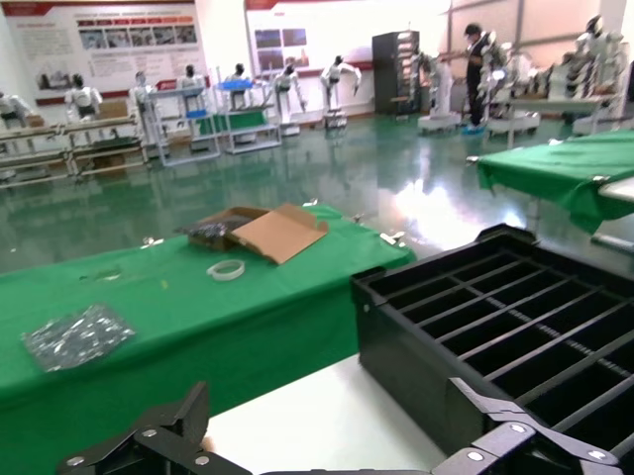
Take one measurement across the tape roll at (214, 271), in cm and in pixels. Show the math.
Physical span ≈ 10.2 cm
Edge pixels: (207, 270), (244, 270)
Span in the image = 244 - 207 = 37 px
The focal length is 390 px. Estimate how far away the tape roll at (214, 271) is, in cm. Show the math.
Depth = focal length × physical span / span in the image = 390 × 10.2 / 37 = 107.5 cm
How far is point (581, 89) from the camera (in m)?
4.139
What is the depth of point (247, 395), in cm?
87.1
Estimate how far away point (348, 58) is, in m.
7.632
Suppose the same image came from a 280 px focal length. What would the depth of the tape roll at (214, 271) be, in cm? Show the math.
Depth = focal length × physical span / span in the image = 280 × 10.2 / 37 = 77.2 cm
